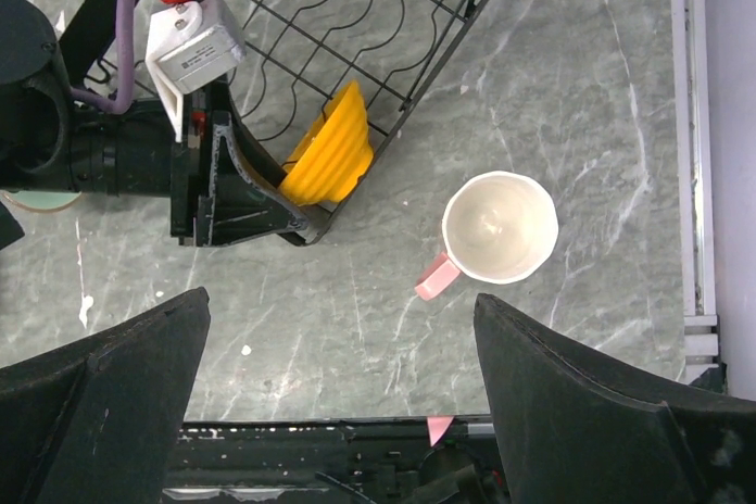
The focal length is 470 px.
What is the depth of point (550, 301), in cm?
45.3
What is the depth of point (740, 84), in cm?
43.3
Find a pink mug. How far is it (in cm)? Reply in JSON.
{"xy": [499, 227], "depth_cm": 41.7}
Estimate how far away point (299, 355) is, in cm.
47.3
